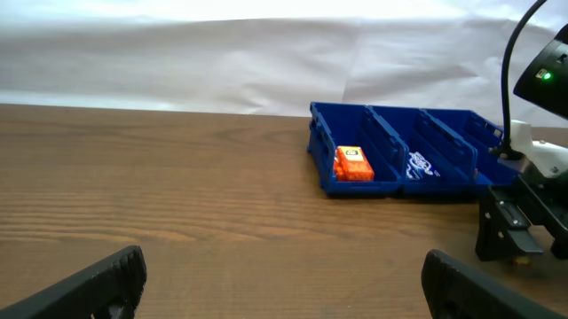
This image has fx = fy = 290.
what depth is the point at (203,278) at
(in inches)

Looks like 10.9 inches.

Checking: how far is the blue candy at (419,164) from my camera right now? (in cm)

The depth is 43.3 centimetres.

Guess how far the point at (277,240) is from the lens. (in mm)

Somewhere near 327 millimetres.

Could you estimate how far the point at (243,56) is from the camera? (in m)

It's about 0.554 metres away.

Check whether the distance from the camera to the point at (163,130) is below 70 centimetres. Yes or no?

yes

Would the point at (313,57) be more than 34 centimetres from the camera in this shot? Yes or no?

yes

